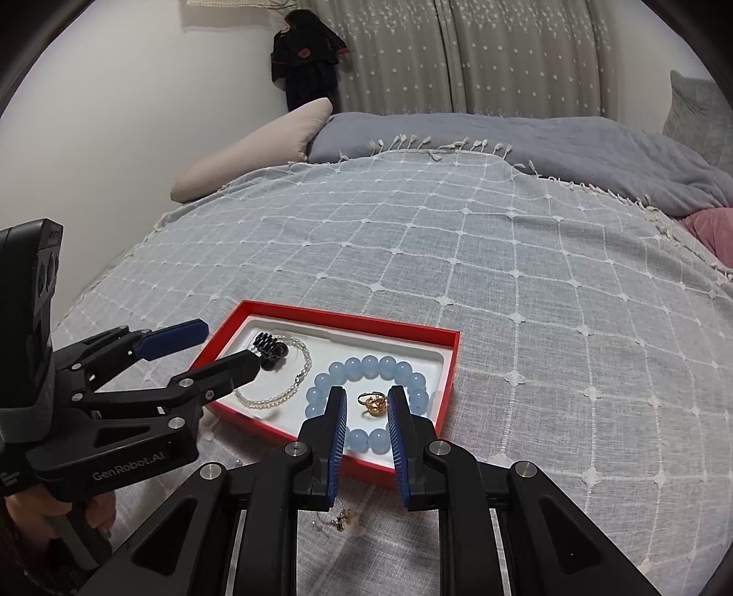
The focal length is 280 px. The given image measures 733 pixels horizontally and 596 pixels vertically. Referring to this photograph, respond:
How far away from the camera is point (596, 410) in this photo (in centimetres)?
15.5

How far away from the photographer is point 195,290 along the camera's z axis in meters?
0.365

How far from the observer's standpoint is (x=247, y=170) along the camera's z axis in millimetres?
751

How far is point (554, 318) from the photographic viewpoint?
0.226m

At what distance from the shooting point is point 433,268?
30.3 centimetres

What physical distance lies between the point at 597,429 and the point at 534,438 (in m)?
0.056

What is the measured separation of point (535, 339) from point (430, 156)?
1.894 ft

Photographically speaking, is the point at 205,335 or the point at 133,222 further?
the point at 133,222

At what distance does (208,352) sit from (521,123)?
48.13 inches

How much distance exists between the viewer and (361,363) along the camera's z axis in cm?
17.9

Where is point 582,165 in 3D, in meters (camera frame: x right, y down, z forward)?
(0.515, -0.378, 0.449)

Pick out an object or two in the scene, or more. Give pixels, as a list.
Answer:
- bracelet (367, 367)
- ring (374, 404)

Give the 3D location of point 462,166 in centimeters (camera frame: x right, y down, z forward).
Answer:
(21.8, -36.1, 55.3)

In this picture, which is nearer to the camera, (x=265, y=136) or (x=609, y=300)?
(x=609, y=300)

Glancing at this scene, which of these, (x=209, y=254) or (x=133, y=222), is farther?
(x=133, y=222)

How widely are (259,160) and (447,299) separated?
805mm

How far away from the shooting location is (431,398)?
0.154 metres

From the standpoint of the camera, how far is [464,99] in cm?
148.6
